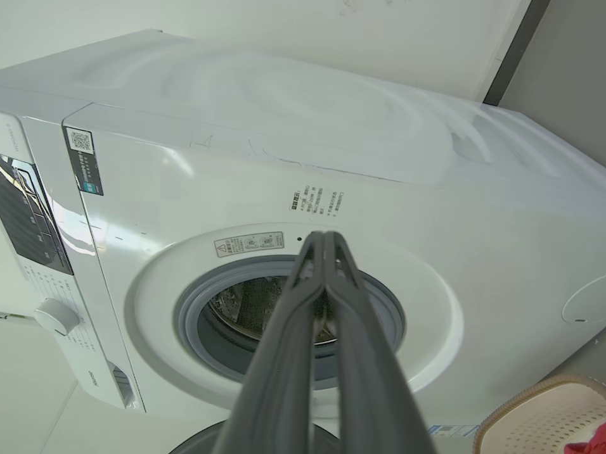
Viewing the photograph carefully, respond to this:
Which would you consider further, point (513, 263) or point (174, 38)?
point (174, 38)

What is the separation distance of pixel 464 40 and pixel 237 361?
888 mm

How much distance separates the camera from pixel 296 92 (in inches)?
18.51

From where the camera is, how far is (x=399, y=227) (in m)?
0.323

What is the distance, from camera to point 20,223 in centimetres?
36.1

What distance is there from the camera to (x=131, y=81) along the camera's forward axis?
0.377 meters

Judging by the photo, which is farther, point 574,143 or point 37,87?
point 574,143

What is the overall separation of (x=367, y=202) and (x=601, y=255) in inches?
11.83

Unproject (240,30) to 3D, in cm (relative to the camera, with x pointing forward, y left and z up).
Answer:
(75.7, 15.2, 48.0)

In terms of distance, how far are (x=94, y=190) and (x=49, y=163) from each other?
44 millimetres

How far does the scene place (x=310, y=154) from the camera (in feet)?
0.996

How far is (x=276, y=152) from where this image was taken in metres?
0.294

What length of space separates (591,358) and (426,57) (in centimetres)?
72.5

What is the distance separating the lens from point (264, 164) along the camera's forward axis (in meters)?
0.286

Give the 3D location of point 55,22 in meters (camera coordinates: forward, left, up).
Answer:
(0.754, 0.602, 0.497)

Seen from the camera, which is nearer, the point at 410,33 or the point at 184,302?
the point at 184,302

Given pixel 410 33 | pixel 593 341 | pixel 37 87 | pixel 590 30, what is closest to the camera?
pixel 37 87

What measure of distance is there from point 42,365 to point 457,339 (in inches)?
52.80

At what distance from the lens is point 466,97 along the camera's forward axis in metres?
0.815

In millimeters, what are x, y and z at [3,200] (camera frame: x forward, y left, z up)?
(344, 325, 29)

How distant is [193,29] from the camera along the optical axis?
761 mm

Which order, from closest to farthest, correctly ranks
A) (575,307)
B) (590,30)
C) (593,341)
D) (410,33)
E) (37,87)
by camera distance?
(37,87), (575,307), (593,341), (590,30), (410,33)

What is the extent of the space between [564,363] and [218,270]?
59.8 cm
